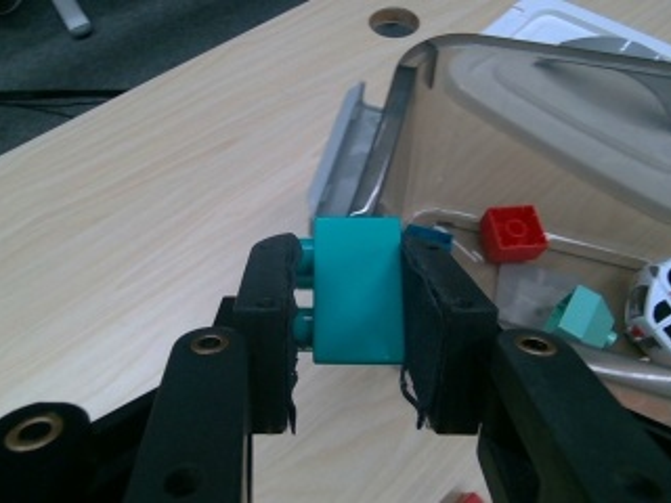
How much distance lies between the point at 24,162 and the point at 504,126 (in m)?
0.370

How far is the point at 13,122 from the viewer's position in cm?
124.1

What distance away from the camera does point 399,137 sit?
21.8 centimetres

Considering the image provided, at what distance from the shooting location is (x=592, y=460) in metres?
0.052

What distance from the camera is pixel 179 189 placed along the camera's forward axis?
0.349 meters

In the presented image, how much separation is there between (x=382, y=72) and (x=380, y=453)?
0.320 meters

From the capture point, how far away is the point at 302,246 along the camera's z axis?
0.116 metres

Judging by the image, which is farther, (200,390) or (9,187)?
(9,187)

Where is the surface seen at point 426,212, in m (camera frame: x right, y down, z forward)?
(0.066, -0.028, 0.338)

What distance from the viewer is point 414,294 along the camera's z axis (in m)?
0.094

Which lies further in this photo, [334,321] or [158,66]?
[158,66]

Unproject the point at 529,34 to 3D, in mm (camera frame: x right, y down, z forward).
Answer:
(180, -202, 434)

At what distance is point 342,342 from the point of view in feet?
0.316

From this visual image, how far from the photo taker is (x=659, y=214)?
0.339 metres

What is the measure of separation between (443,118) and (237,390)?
24.9 cm

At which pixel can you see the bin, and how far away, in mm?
[533, 126], 272 mm

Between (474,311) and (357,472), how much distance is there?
0.210m

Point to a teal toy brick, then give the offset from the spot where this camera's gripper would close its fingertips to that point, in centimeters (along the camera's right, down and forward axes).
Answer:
[359, 290], offset (0.3, 0.1, -1.0)

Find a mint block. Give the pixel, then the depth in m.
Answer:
[583, 317], 0.265 m

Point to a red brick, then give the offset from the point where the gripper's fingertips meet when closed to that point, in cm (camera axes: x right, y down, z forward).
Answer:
(510, 231), offset (11.1, -2.0, 18.9)

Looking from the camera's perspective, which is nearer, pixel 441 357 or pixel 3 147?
pixel 441 357
